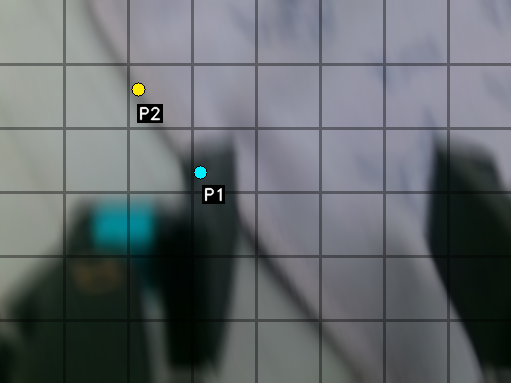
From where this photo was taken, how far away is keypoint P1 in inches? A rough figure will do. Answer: 3 inches.
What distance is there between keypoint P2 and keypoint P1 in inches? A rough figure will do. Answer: 2 inches.
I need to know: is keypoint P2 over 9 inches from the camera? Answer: No.
